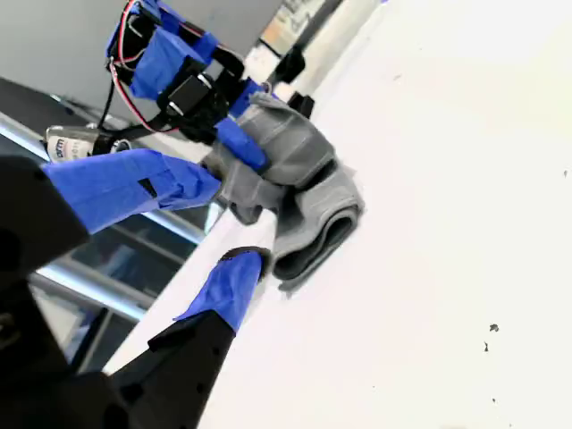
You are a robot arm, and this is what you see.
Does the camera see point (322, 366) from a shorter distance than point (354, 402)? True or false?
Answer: false
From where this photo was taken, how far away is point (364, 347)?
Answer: roughly 22.6 cm
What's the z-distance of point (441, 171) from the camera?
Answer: roughly 25.6 cm
